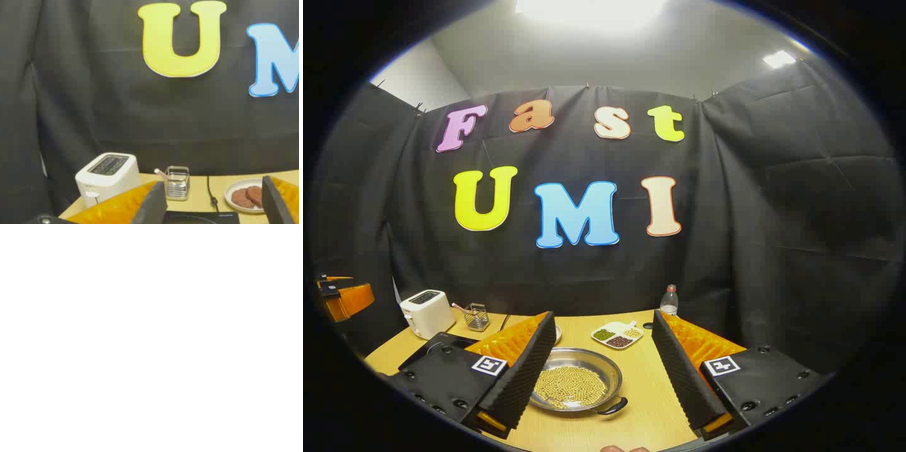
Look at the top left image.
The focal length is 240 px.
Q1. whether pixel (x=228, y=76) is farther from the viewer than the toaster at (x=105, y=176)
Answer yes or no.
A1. Yes.

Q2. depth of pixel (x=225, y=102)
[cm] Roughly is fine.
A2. 87 centimetres.

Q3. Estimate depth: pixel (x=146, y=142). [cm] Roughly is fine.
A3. 99 centimetres.

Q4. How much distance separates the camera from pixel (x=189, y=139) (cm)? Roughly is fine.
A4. 94 centimetres.

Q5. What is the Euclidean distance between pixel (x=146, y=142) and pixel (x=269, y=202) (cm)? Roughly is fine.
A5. 87 centimetres.

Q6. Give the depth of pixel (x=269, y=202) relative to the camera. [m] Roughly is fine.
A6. 0.13 metres.

